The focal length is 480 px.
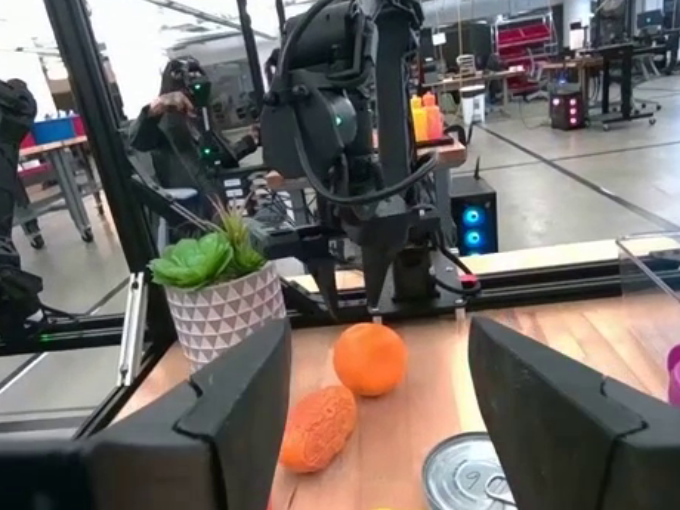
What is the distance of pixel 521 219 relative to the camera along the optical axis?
10.840 feet

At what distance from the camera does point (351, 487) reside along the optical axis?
1.280ft

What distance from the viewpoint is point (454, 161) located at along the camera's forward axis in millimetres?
1819

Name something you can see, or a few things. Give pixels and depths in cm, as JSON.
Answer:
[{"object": "plant", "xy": [218, 294], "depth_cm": 51.3}]

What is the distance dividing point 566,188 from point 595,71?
2703mm

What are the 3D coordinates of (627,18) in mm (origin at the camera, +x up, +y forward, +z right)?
(2650, 5321, 3224)

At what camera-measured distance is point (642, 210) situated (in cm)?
309.7

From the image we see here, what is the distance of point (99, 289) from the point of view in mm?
3320

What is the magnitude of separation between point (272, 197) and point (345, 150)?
165.4 cm

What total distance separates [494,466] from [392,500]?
0.084 m

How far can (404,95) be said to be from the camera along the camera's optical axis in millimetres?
417

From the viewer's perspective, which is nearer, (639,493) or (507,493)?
(639,493)

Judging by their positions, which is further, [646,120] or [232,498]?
[646,120]

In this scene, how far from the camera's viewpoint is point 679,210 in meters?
2.995

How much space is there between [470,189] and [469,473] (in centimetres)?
235.2

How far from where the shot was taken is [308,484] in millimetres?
401

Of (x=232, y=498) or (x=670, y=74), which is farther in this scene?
(x=670, y=74)

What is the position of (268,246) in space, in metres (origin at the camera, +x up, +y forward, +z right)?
(0.009, 0.462, -0.069)
